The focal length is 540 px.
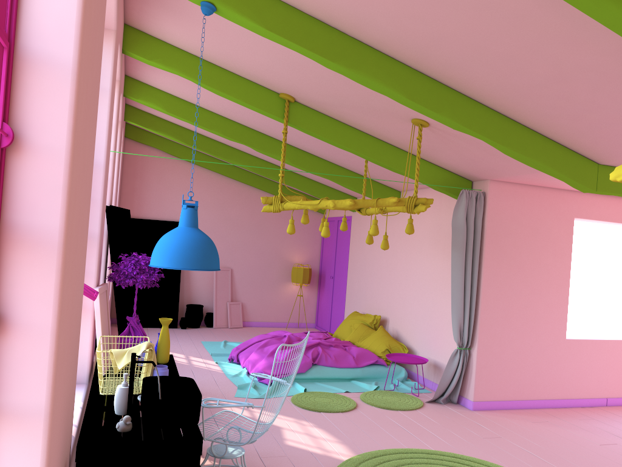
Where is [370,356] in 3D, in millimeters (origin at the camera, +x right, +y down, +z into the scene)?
(907, 1762, 8169)

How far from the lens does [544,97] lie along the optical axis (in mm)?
4316

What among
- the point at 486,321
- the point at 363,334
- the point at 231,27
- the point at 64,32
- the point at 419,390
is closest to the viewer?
the point at 64,32

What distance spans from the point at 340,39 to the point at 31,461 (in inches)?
144

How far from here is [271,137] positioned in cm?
831

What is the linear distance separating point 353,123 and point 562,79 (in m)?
2.83

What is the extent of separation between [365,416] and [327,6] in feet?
14.5

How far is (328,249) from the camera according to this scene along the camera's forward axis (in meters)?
12.1

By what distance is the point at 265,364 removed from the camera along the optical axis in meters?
7.51

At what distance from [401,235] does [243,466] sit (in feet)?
17.0

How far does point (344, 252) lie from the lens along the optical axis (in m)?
11.2

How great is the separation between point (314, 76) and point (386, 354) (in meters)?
4.11

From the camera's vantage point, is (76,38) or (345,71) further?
(345,71)

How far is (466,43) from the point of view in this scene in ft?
12.8

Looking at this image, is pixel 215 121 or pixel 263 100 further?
pixel 215 121

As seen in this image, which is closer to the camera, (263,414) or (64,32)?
(64,32)

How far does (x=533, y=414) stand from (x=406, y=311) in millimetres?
2411

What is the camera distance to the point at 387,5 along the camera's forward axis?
3.77 m

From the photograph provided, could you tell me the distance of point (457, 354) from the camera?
6.93 meters

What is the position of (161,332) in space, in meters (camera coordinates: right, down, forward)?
(-1.30, 0.80, 4.67)

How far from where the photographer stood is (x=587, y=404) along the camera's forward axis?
7.40 m

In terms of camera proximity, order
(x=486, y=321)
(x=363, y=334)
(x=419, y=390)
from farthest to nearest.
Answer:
1. (x=363, y=334)
2. (x=419, y=390)
3. (x=486, y=321)

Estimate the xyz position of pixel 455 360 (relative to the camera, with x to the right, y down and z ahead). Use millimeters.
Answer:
(1865, 1551, 6936)
